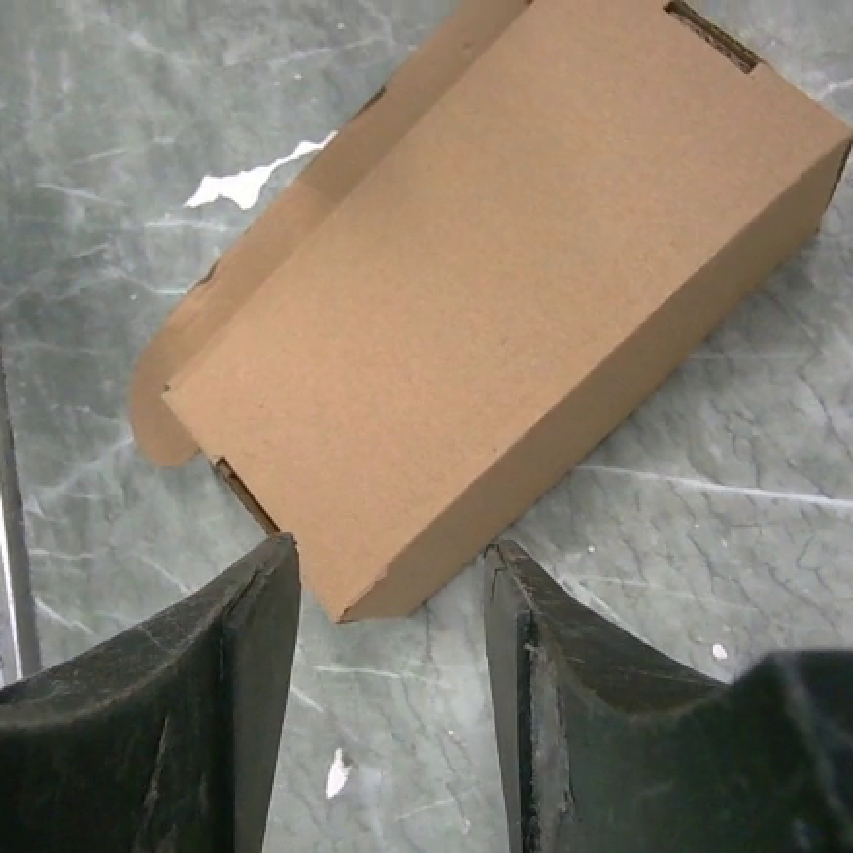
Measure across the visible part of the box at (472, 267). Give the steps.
Physical size ~ 12.0 cm
Edges: (337, 137), (625, 415)
Size in pixels = sqrt((625 - 337)**2 + (415 - 137)**2) = 400 px
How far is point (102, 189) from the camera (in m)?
0.32
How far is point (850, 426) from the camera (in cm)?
22.2
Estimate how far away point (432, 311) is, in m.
0.21
